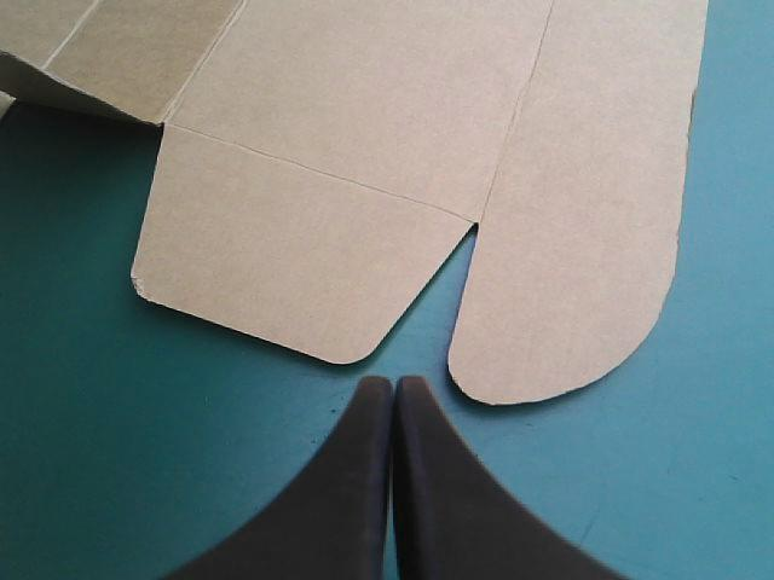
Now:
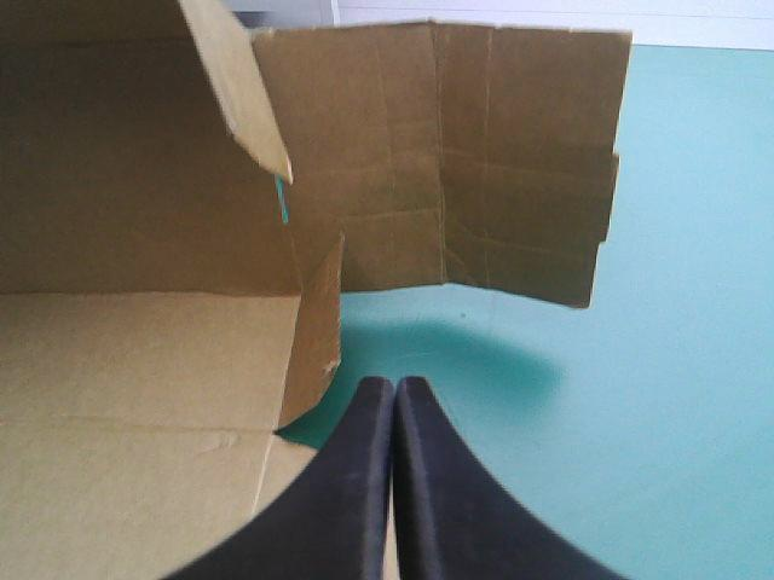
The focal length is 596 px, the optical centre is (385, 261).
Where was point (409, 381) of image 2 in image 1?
on the gripper
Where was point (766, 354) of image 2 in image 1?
out of view
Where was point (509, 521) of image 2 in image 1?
on the gripper
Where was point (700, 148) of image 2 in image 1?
out of view
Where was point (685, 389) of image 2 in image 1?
out of view
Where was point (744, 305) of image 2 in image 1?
out of view
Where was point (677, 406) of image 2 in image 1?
out of view
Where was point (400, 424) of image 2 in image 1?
on the gripper
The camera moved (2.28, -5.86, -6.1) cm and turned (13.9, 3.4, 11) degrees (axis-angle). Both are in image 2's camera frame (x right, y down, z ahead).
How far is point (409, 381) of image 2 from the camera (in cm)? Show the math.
Same point in image 1: it moves with the camera, so can't triangulate
Depth ≈ 11.7 cm
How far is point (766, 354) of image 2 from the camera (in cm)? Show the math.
Same point in image 1: out of view, so can't triangulate
Depth ≈ 39.6 cm
